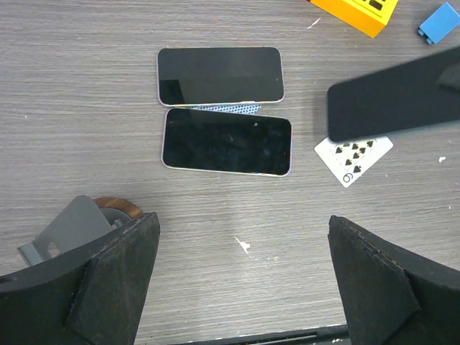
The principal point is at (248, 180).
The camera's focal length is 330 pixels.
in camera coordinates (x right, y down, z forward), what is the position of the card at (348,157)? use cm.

(12.4, -2.9, 40.0)

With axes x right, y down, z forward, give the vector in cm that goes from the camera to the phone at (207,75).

(-4.7, -12.3, 37.7)

